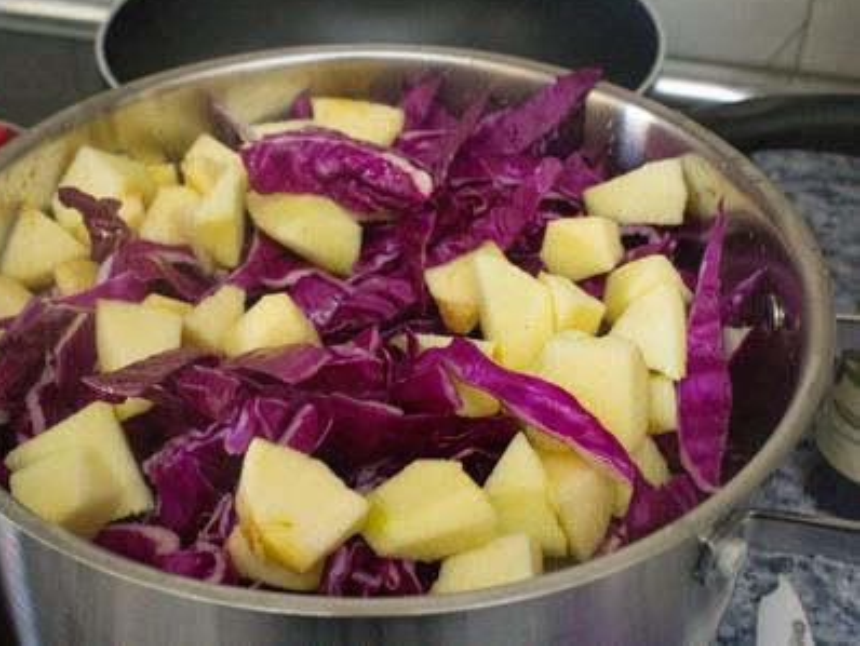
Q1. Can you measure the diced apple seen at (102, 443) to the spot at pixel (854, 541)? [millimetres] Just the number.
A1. 200

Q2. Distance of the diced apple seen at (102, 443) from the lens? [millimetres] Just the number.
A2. 537

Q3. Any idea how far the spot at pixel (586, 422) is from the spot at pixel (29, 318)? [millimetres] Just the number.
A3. 172

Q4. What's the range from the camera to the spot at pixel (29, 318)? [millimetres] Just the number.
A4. 580

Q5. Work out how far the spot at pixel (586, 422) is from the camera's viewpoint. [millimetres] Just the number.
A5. 514

